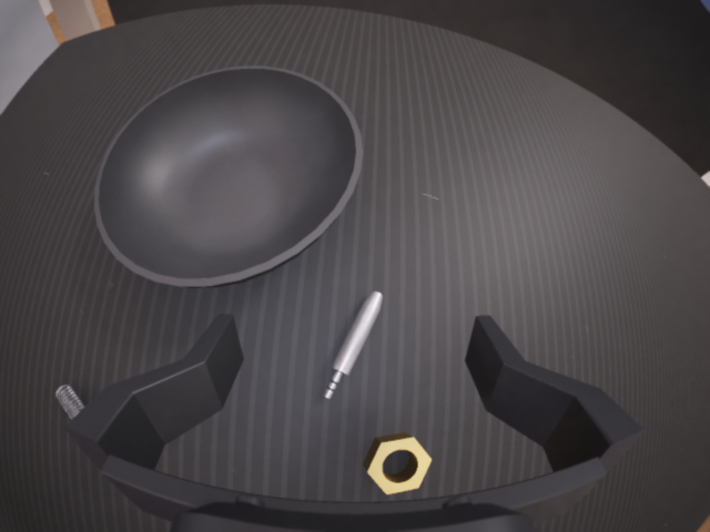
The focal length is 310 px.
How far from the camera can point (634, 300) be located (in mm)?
182

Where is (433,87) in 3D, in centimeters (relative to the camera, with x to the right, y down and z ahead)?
(6.7, -15.3, 22.4)

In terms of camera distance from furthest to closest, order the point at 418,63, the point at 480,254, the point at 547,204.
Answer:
the point at 418,63, the point at 547,204, the point at 480,254

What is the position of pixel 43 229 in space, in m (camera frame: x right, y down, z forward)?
(-0.220, -0.025, 0.134)

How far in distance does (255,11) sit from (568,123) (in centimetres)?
37.0

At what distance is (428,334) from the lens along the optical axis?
0.150 meters

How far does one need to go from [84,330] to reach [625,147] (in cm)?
56.3

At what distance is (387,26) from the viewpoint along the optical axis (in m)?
0.260

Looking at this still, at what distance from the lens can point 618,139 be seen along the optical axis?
27.2cm

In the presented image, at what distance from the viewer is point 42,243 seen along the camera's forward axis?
0.131m

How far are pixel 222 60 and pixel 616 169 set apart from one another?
0.417 meters

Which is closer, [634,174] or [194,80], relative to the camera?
[194,80]

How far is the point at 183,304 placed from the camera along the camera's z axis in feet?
0.450

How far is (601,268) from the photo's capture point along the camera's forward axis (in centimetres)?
18.6

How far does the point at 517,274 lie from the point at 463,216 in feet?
0.163

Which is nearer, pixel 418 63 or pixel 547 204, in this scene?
pixel 547 204

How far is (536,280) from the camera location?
6.73 inches
